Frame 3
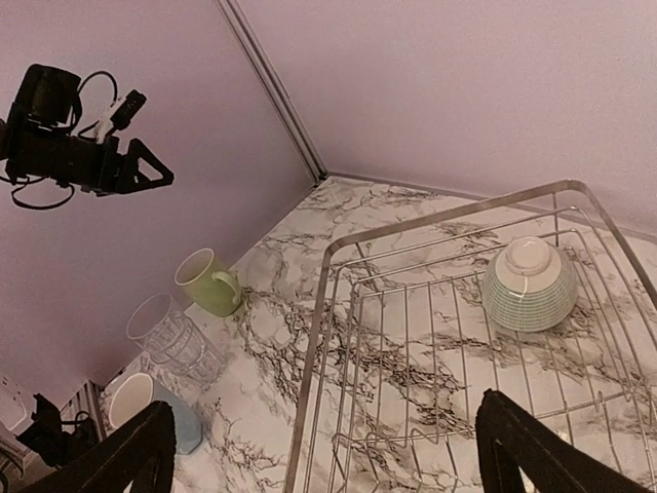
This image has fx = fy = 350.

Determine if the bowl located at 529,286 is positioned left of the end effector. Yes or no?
No.

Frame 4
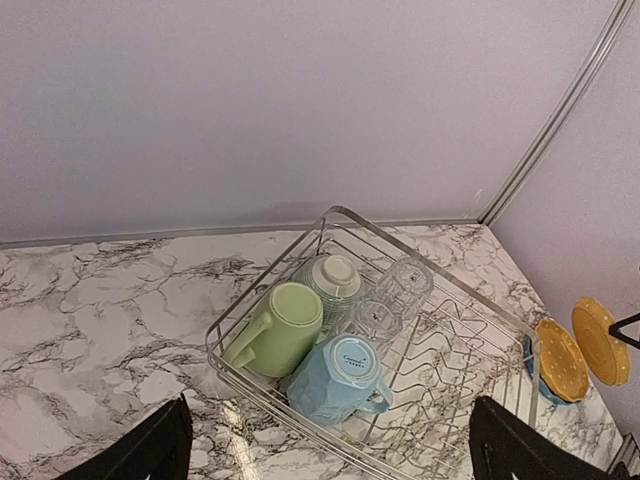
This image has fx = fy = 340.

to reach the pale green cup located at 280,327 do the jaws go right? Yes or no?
No.

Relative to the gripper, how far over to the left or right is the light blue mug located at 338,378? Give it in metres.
0.01 m right.

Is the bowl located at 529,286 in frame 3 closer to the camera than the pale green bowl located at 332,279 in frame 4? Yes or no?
Yes.

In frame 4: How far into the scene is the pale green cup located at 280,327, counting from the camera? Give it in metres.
0.32 m.

